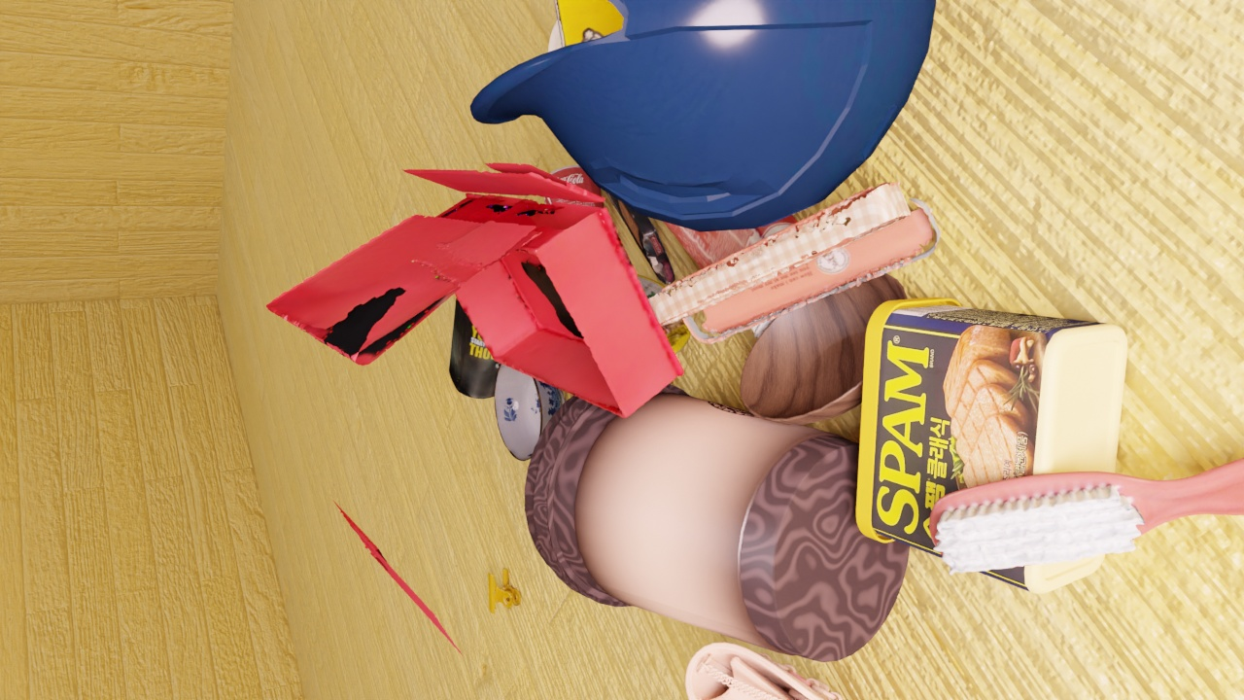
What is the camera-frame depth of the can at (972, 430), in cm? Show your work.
Opposite edges: (1031, 314), (1031, 592)
Actual size across the view ≈ 14.5 cm
Apparent size = 592 - 314 = 278 px
Focal length ≈ 890 px
Distance from the camera = focal length · actual size / apparent size = 890 · 14.5 / 278 = 46.4 cm
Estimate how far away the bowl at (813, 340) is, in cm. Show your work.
Opposite edges: (870, 280), (807, 424)
Actual size across the view ≈ 9.8 cm
Apparent size = √((870 - 807)² + (424 - 280)²) = 157 px
Distance from the camera = focal length · actual size / apparent size = 890 · 9.8 / 157 = 55.6 cm
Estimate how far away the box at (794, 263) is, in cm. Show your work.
Opposite edges: (659, 323), (927, 208)
Actual size across the view ≈ 18.2 cm
Apparent size = √((927 - 659)² + (323 - 208)²) = 292 px
Distance from the camera = focal length · actual size / apparent size = 890 · 18.2 / 292 = 55.5 cm
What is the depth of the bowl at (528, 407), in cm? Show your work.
Opposite edges: (545, 384), (512, 455)
Actual size across the view ≈ 8.4 cm
Apparent size = √((545 - 512)² + (455 - 384)²) = 78 px
Distance from the camera = focal length · actual size / apparent size = 890 · 8.4 / 78 = 95.8 cm
